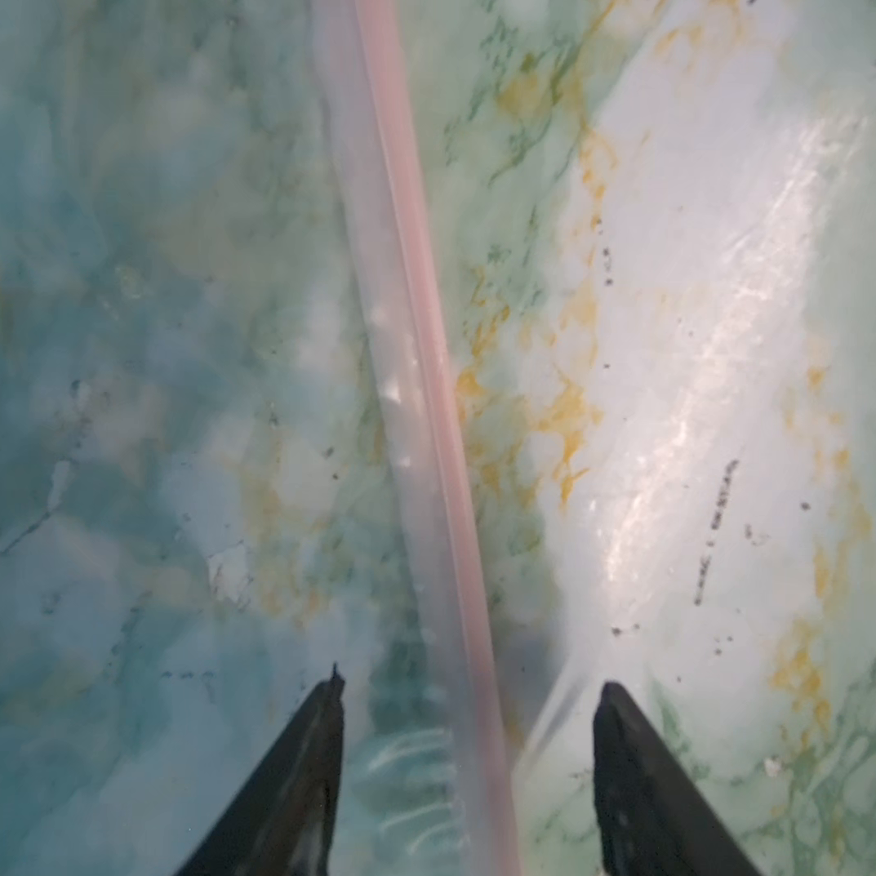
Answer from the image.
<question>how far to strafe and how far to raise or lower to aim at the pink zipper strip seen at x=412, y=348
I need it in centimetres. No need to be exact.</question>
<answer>1 to the left / 5 up</answer>
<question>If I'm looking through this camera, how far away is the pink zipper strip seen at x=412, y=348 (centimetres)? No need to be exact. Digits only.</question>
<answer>10</answer>
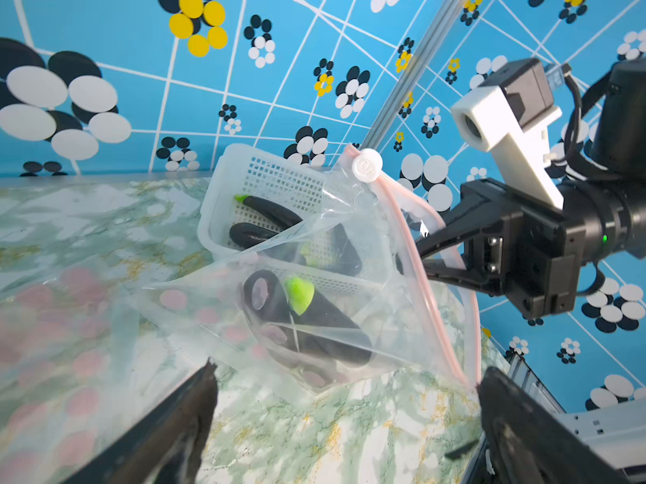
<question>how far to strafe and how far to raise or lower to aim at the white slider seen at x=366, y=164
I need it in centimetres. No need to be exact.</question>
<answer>1 to the right / 5 up</answer>
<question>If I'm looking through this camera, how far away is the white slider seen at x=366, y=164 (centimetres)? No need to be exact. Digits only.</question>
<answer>15</answer>
